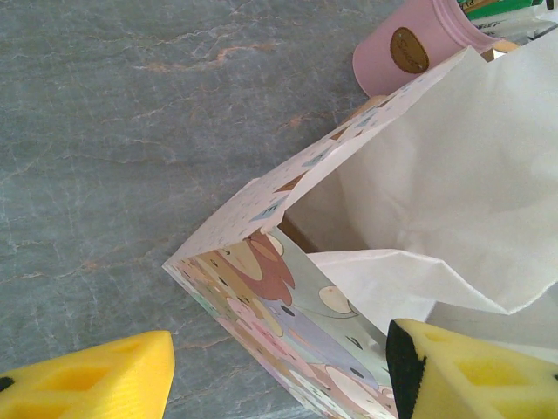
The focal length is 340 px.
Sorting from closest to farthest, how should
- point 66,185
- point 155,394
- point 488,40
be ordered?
point 155,394, point 66,185, point 488,40

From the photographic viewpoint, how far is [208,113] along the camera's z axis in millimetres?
372

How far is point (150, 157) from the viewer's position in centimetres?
33.6

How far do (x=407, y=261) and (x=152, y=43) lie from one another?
36.3cm

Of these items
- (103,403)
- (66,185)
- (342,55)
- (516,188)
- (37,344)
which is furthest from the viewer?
(342,55)

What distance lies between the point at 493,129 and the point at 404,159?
4.6 cm

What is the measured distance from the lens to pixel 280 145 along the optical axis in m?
0.402

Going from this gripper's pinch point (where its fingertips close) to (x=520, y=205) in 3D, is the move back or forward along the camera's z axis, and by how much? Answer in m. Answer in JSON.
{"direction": "forward", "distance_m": 0.042}

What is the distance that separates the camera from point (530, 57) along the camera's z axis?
12.2 cm

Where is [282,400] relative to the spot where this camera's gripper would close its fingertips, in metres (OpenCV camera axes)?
(0.006, 0.158, 0.253)

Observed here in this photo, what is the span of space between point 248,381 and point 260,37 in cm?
39.0

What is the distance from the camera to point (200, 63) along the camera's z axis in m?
0.379

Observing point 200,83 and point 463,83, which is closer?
point 463,83

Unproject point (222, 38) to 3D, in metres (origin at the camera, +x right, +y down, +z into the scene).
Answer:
(-0.060, -0.199, 0.396)

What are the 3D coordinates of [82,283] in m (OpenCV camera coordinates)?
(-0.165, 0.063, 0.293)

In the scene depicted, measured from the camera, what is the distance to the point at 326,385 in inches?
7.51

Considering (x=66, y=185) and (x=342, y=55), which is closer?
(x=66, y=185)

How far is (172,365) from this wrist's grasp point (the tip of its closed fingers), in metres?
0.030

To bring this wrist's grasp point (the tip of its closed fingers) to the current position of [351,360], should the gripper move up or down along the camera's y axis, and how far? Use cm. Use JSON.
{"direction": "down", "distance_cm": 2.1}

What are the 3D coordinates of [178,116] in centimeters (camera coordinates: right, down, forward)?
(-10.0, -9.8, 35.7)

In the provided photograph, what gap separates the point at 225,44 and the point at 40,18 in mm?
180

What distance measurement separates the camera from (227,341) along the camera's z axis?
1.100 ft

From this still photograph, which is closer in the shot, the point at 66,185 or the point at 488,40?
the point at 66,185

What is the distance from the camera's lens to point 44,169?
297 millimetres

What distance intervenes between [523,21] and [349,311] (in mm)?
365

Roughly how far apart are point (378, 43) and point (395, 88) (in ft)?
0.198

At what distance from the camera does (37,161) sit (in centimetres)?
29.5
